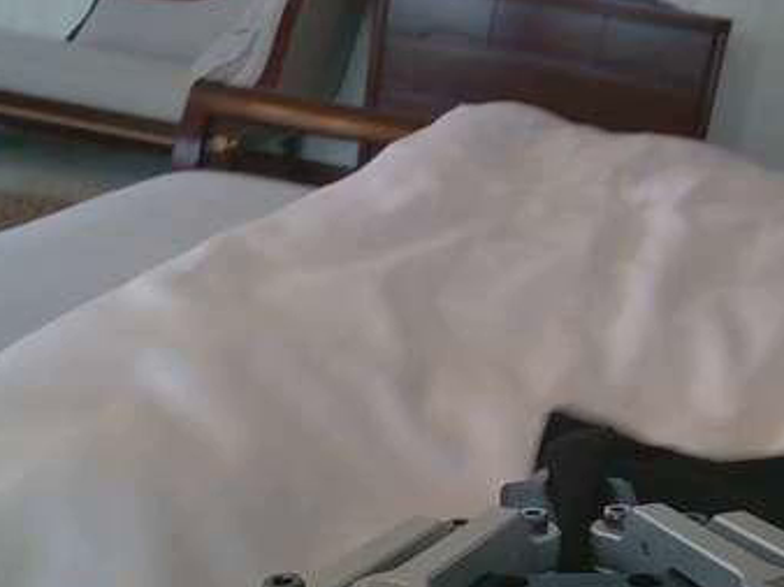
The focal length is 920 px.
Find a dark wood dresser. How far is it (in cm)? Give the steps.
Location: (611, 63)
Opposite edges: (372, 39), (718, 72)
Apparent size = sqrt((718 - 372)**2 + (72 - 39)**2) = 348 px
Actual size ~ 115.0 cm
Distance = focal length * actual size / apparent size = 920 * 115.0 / 348 = 304.0 cm
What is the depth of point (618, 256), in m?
0.72
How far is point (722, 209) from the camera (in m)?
0.95
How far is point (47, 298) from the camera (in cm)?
91.2
